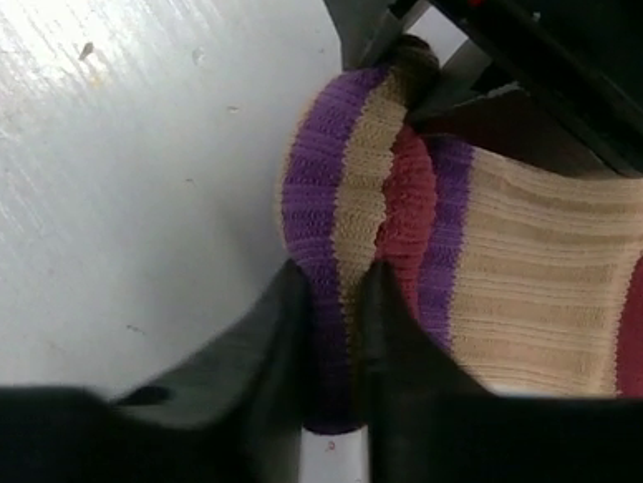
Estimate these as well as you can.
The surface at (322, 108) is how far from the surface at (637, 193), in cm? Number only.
10.1

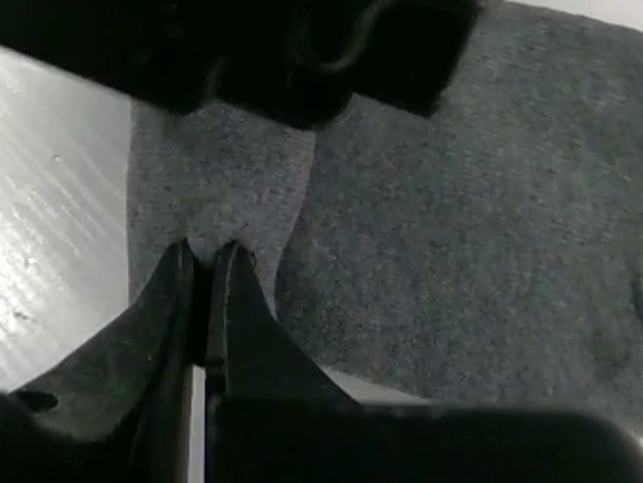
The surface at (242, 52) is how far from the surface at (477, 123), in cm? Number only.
11.2

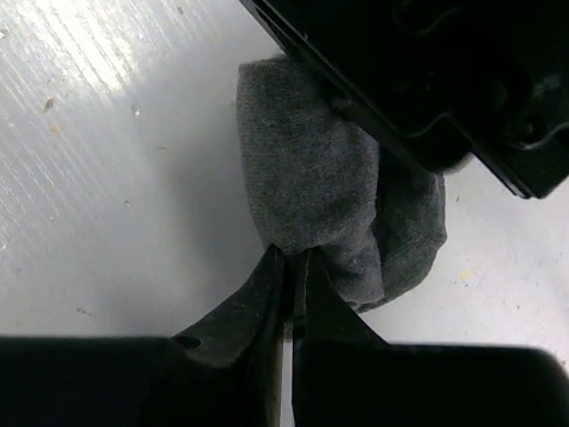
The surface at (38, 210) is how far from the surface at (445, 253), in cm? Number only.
14.7

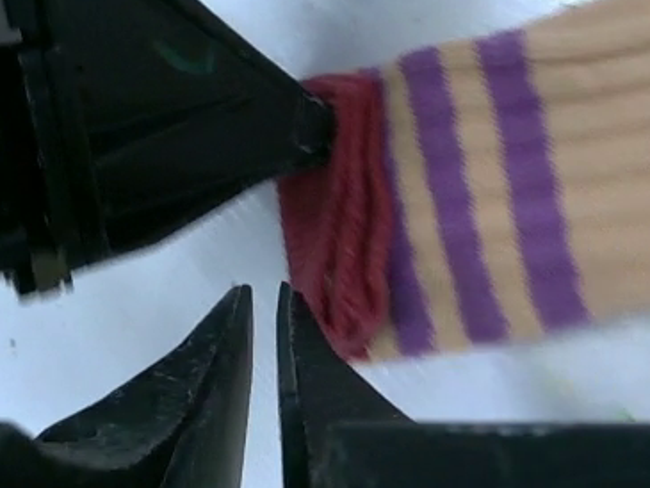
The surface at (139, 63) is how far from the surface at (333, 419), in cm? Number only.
9.9

